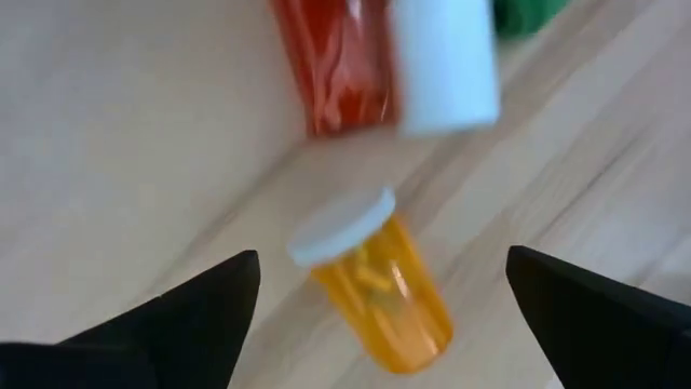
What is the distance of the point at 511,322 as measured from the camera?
0.597 feet

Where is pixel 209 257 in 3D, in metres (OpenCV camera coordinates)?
(-0.059, 0.026, 0.150)

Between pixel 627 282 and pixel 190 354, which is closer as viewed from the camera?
pixel 190 354

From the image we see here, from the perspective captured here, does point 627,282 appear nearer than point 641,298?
No

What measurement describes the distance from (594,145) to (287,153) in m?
0.157

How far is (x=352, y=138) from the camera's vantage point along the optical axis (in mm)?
156

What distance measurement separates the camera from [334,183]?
0.156 m

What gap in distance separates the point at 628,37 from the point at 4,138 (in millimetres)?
283

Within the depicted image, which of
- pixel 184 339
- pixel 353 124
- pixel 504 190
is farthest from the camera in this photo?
pixel 504 190

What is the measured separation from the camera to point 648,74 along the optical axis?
0.595 ft

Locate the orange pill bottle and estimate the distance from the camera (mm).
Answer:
(384, 292), 130 mm

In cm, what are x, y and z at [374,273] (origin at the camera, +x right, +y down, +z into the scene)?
(0.9, 2.8, 12.9)

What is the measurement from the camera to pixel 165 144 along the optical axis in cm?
14.1

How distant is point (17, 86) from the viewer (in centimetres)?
12.9

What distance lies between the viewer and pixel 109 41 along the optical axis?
5.25 inches

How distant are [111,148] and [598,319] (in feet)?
0.546

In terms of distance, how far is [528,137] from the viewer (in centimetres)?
17.2

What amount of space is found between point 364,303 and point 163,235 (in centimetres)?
8.8
